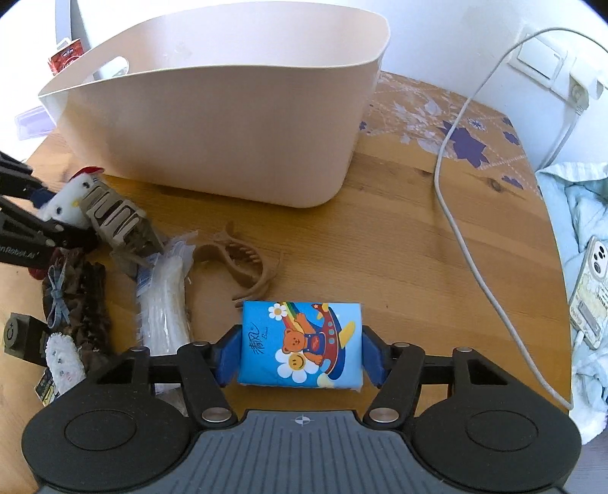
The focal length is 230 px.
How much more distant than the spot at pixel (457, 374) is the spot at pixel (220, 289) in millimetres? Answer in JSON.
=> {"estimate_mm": 82}
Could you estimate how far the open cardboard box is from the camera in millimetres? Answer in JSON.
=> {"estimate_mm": null}
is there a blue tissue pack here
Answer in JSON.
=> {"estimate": true}
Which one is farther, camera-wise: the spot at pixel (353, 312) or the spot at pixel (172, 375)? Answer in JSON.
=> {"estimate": "spot at pixel (353, 312)"}
